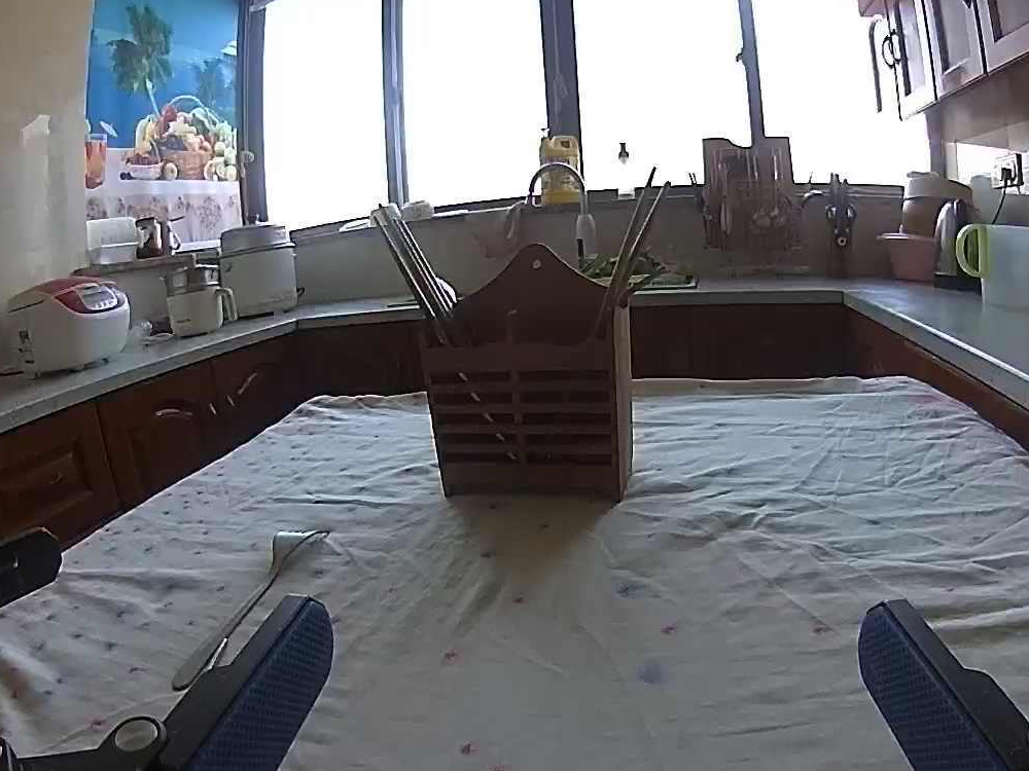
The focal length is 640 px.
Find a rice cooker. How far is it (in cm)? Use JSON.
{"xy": [66, 321], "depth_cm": 102.2}
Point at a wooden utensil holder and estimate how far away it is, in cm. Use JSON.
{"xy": [524, 418], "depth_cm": 45.7}
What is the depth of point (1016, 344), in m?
0.671
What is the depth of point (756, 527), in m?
0.394
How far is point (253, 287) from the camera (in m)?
1.807
